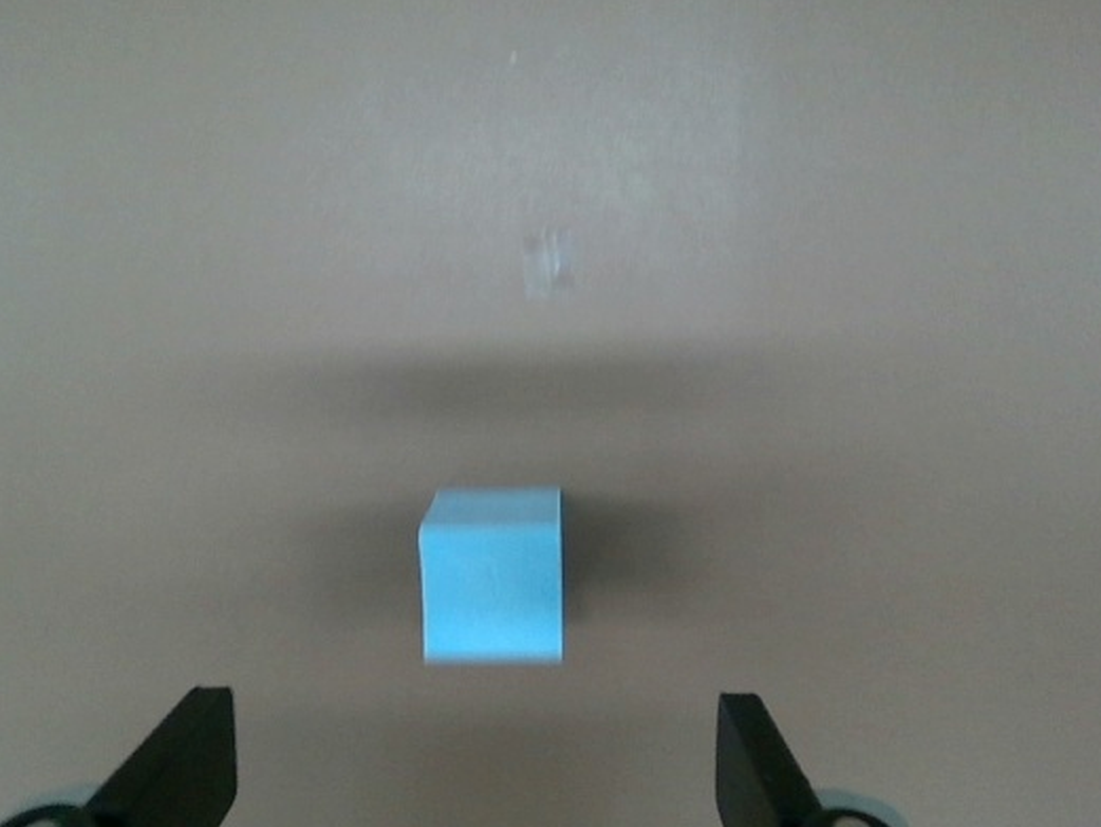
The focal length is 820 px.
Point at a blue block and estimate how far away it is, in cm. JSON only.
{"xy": [493, 576], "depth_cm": 35.1}
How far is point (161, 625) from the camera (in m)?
0.426
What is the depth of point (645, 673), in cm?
42.3
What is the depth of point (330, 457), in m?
0.407
